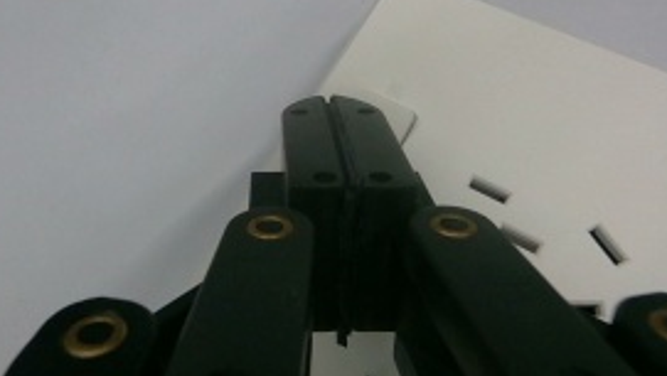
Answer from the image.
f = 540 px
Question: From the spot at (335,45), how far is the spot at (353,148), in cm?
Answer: 7.4 cm

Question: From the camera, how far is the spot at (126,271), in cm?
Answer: 13.6 cm

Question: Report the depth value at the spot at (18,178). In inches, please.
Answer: 5.8 in

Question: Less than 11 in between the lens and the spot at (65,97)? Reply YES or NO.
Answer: YES

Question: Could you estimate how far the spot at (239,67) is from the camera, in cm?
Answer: 15.7 cm

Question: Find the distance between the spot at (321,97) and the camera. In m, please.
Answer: 0.129 m

